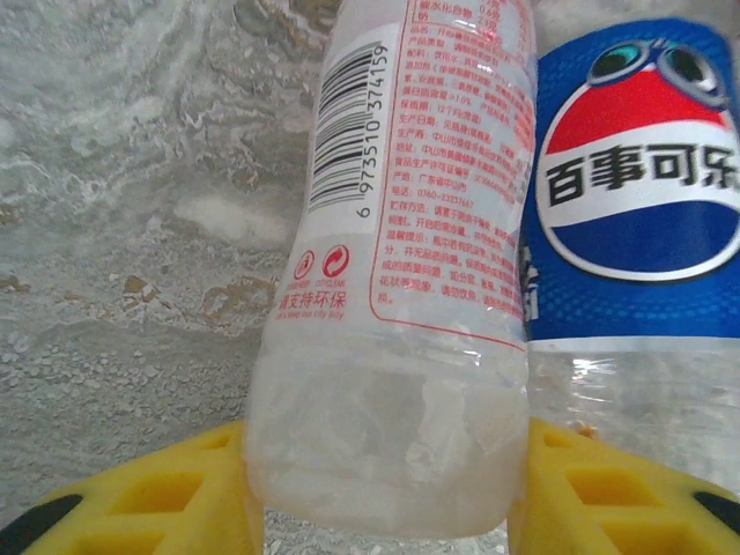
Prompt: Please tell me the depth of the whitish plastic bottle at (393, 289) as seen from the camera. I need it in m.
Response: 0.075 m

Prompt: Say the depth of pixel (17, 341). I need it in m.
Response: 0.120 m

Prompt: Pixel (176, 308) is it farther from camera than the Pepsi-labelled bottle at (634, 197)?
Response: yes

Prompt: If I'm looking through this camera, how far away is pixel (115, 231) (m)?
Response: 0.130 m

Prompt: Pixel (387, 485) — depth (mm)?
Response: 68 mm

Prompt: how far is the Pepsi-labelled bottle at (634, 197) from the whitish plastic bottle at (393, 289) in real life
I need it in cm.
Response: 6.3 cm

